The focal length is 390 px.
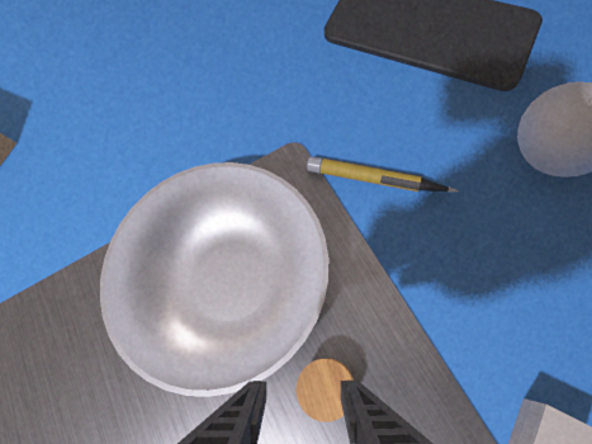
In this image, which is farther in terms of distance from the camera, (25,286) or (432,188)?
(25,286)

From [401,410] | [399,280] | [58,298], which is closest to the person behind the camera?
[401,410]

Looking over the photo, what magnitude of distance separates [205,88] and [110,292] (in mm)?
180

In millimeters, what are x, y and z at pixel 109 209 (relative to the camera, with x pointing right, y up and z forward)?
(-142, 9, 298)

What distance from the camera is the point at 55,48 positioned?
36.3cm

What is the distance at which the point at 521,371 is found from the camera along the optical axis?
22.1 cm

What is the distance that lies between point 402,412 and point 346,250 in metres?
0.102

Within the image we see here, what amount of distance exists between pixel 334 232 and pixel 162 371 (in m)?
0.134

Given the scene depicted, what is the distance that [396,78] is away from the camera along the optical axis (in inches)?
11.77

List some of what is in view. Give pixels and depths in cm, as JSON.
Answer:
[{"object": "cube", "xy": [555, 438], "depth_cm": 18.5}, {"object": "phone", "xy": [436, 31], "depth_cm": 29.8}, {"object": "ball", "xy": [573, 130], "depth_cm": 21.1}, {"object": "bowl", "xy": [214, 279], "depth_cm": 26.1}, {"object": "pen", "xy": [374, 175], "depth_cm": 26.1}, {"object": "cylinder", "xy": [322, 390], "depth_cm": 20.9}]

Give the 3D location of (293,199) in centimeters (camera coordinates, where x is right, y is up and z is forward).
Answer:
(-0.1, 1.4, 24.0)

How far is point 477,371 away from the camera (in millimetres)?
225

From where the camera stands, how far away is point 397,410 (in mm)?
223

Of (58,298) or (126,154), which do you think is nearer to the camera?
(58,298)

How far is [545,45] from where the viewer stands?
28.9 centimetres

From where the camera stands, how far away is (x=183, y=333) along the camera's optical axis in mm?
248

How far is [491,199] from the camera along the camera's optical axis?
0.257 metres

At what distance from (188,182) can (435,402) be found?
0.203 m
